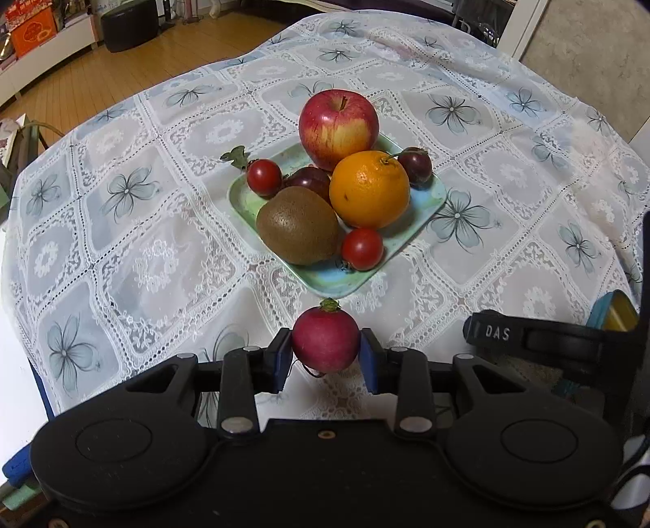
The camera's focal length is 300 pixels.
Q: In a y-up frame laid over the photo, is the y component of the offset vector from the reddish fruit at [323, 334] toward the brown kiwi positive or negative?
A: positive
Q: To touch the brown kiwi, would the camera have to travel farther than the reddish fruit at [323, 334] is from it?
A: yes
